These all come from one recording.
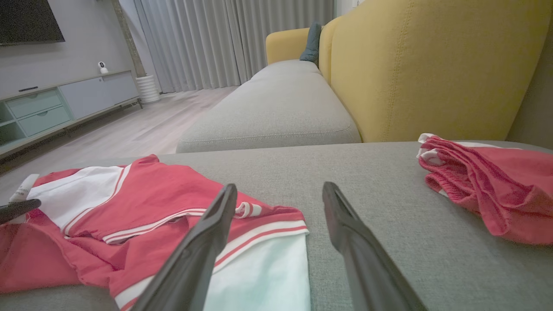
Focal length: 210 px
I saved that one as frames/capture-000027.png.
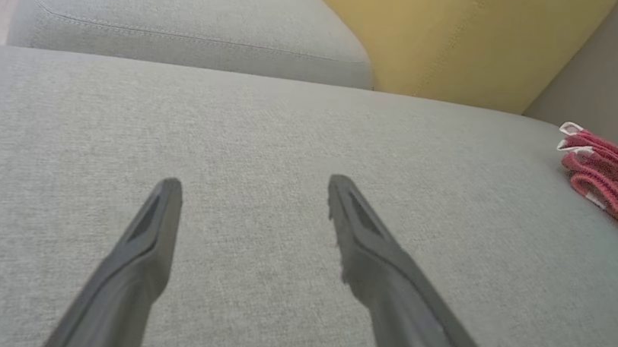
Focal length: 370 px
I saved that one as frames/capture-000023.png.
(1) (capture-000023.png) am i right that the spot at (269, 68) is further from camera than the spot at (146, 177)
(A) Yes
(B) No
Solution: (A)
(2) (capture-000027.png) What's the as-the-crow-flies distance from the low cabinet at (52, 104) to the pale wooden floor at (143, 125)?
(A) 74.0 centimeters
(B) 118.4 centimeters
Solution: (A)
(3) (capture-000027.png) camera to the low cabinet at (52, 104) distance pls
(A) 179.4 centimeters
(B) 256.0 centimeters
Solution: (A)
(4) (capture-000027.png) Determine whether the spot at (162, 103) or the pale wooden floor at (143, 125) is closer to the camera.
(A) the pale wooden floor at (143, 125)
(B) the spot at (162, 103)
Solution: (A)
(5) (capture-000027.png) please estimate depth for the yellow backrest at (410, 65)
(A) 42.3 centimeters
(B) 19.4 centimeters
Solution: (A)
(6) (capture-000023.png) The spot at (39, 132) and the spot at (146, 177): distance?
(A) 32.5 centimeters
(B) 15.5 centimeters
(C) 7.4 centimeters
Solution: (C)
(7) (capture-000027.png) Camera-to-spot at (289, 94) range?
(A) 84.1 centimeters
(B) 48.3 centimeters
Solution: (A)
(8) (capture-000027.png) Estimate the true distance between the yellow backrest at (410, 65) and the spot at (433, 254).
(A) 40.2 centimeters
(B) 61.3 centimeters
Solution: (A)
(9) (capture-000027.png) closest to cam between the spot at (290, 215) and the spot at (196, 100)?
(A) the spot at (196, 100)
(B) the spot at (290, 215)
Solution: (B)
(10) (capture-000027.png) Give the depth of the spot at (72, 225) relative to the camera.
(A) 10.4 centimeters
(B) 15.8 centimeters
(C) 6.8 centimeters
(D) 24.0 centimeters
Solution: (D)
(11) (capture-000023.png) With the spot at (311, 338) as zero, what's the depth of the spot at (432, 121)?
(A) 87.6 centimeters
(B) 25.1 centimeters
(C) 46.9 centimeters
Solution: (B)
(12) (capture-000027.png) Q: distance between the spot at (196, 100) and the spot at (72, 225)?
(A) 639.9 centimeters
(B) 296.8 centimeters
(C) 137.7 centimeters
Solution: (B)
